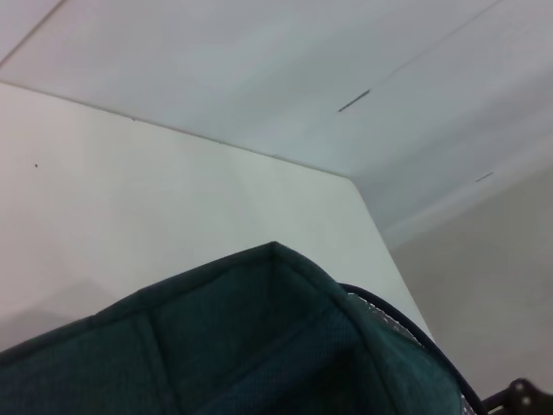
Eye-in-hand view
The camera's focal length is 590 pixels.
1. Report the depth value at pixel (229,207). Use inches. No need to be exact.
I'd estimate 23 in.
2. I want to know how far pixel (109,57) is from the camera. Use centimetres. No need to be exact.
It's roughly 45 cm from the lens.
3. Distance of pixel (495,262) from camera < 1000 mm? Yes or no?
no
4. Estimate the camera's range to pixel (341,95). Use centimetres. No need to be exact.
I'd say 65 cm.
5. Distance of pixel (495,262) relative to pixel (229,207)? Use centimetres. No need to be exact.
Straight line: 97 cm.
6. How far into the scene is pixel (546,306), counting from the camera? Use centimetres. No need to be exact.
Depth: 134 cm.
